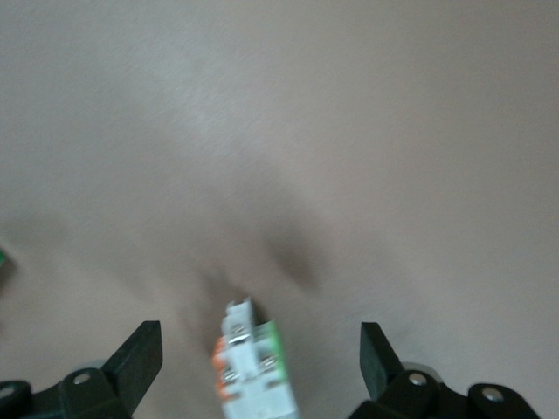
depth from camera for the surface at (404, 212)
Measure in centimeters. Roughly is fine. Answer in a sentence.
The surface at (404, 212) appears at a camera distance of 19 centimeters.
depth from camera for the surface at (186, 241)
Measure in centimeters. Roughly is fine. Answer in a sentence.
The surface at (186, 241) appears at a camera distance of 18 centimeters.
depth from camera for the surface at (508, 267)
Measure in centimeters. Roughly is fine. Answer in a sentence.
The surface at (508, 267) appears at a camera distance of 20 centimeters.
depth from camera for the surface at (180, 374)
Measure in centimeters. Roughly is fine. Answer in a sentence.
The surface at (180, 374) appears at a camera distance of 19 centimeters.
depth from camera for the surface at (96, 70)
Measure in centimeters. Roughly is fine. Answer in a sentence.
The surface at (96, 70) appears at a camera distance of 18 centimeters.
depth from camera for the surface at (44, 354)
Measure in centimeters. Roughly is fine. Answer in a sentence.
The surface at (44, 354) appears at a camera distance of 18 centimeters.
